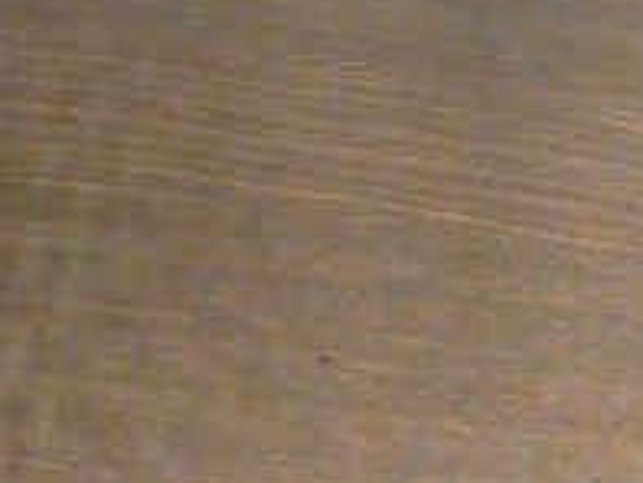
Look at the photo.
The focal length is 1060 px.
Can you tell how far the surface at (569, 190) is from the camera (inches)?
16.1 inches

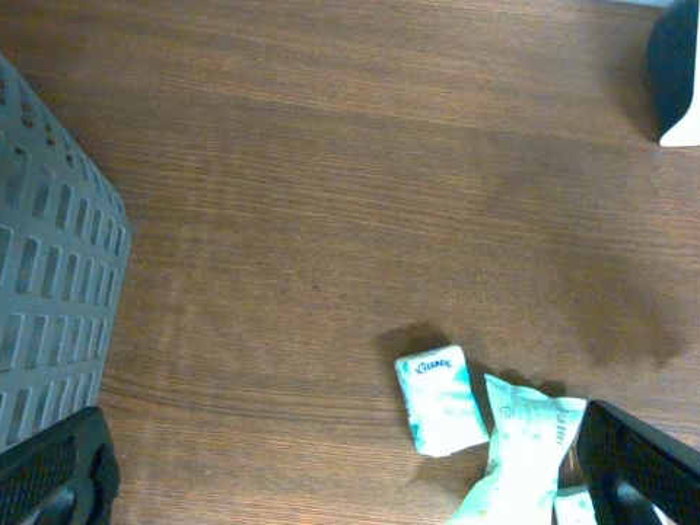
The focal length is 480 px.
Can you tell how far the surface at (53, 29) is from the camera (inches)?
17.0 inches

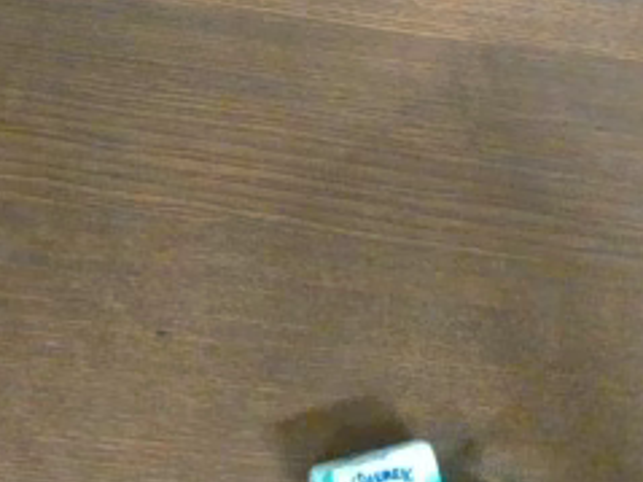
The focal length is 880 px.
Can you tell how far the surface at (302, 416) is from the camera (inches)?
15.4 inches

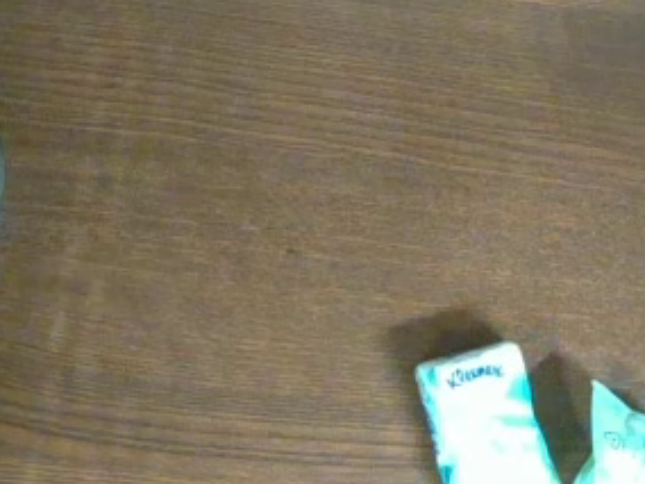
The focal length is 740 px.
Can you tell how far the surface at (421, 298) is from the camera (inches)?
15.6 inches

